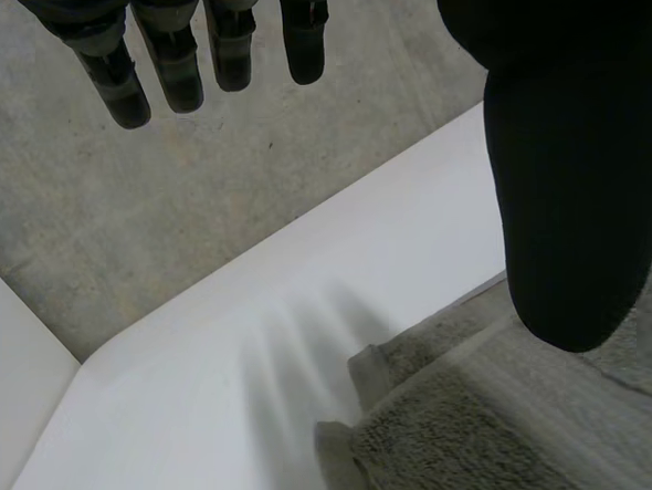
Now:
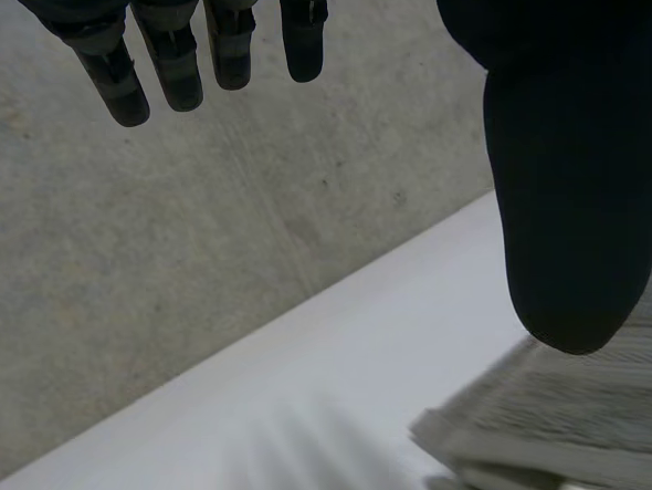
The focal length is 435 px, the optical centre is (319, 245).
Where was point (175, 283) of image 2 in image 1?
[287, 117]
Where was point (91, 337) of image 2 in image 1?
[207, 178]
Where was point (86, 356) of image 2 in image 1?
[205, 198]
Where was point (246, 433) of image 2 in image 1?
[413, 250]
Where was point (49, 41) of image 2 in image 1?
out of view
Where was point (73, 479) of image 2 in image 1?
[219, 308]
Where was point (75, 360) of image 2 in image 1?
[194, 202]
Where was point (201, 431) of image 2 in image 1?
[352, 256]
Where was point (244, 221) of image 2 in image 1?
[359, 41]
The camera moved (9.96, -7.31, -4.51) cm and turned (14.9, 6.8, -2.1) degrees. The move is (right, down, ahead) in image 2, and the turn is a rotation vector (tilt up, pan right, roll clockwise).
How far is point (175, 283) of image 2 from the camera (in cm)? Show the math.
Match in image 1: (287, 117)
Lens distortion: small
Corrected for the turn = (287, 117) rotated by (-14.9, -6.8, 2.1) degrees = (239, 231)
Shift in x = 239 - 175 = 64 px
Pixels from centre = 239 - 319 = -80 px
Depth = (focal length × move right - pixels from centre × move ahead) / shift = (435 × 9.96 - (-80) × (-4.51)) / 64 = (4332.6 - 360.8) / 64 = 3971.8 / 64 = 62.1 cm
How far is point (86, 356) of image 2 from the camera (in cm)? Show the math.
Match in image 1: (205, 198)
Lens distortion: small
Corrected for the turn = (205, 198) rotated by (-14.9, -6.8, 2.1) degrees = (147, 307)
Shift in x = 147 - 86 = 61 px
Pixels from centre = 147 - 319 = -172 px
Depth = (focal length × move right - pixels from centre × move ahead) / shift = (435 × 9.96 - (-172) × (-4.51)) / 61 = (4332.6 - 775.72) / 61 = 3556.88 / 61 = 58.3 cm
